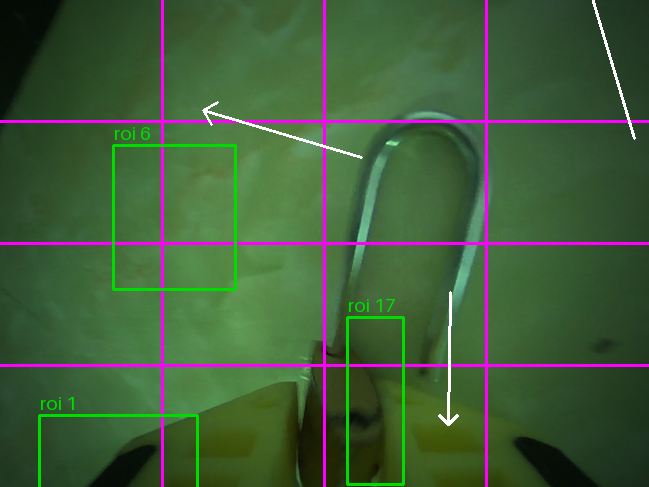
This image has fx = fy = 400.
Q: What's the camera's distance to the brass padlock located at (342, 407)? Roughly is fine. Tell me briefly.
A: 8 centimetres from the camera.
